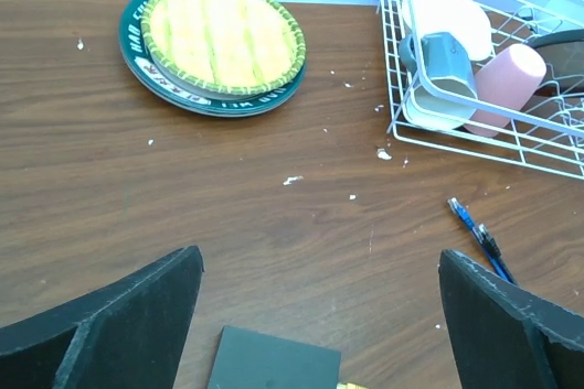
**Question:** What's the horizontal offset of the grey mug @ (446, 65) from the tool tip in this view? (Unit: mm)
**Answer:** right 128 millimetres

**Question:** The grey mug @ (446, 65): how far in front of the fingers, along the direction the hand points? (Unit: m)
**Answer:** ~0.345 metres

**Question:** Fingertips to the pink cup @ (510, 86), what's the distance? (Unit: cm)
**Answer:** ~43.9 centimetres

